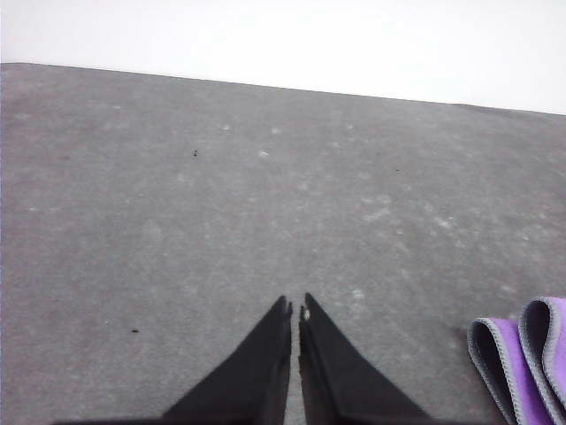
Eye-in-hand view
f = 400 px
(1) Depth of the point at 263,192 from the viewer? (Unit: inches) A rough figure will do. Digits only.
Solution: 16
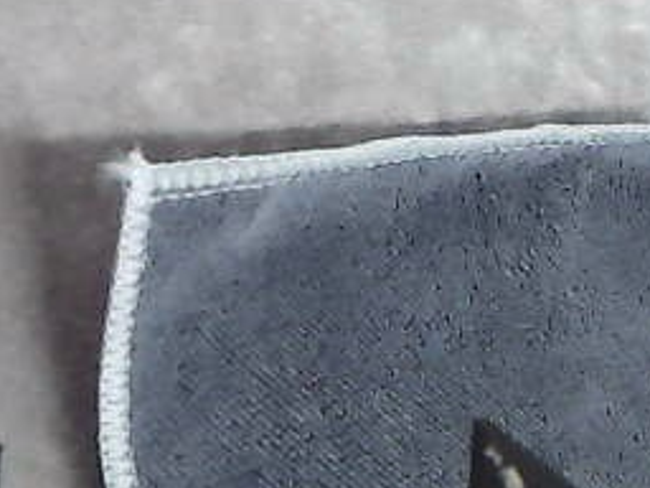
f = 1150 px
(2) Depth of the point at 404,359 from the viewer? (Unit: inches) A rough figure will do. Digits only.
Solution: 10
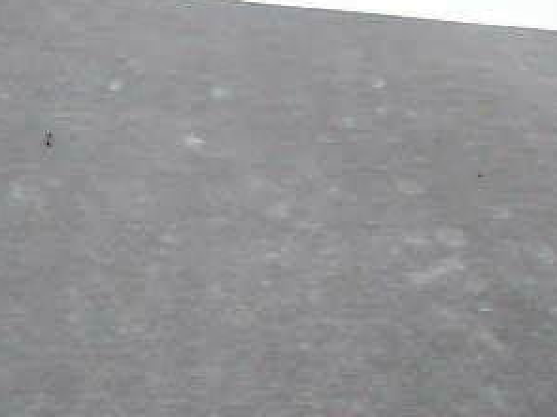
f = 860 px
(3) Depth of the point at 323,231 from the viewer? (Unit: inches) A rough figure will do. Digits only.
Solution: 16
